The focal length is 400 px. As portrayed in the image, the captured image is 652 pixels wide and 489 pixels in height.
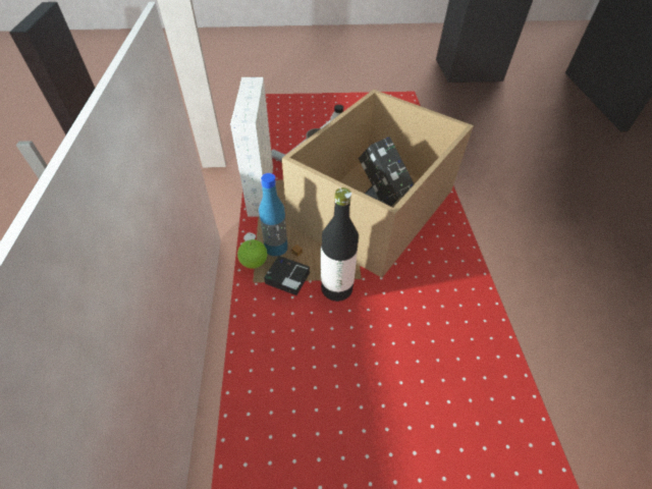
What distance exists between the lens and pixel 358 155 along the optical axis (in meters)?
1.23

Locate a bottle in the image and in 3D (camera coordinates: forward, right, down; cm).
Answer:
(339, 250), at (79.2, 2.7, 1.1)

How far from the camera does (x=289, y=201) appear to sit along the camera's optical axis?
1.01m

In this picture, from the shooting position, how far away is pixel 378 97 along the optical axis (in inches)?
44.53

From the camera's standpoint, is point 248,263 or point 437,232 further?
point 437,232

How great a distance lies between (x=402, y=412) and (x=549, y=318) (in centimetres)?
144.4

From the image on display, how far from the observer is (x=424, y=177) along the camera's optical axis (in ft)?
2.91

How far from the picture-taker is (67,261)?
76.1 centimetres

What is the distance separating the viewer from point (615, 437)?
5.089ft

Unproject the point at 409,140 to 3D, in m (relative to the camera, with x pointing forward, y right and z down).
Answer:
(1.158, 0.240, -0.301)

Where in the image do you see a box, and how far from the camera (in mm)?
(287, 275), 943 mm

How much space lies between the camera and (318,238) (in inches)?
41.06

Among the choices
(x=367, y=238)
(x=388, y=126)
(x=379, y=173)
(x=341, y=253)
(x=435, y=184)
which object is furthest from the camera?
(x=388, y=126)

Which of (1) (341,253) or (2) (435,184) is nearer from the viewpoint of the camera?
(1) (341,253)

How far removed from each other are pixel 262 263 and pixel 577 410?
147.3cm

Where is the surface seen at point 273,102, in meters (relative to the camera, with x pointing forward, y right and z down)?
(1.504, -0.197, -0.533)

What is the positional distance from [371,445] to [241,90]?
84.0cm

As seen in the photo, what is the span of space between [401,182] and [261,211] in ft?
1.24

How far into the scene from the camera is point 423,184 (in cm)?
88.8
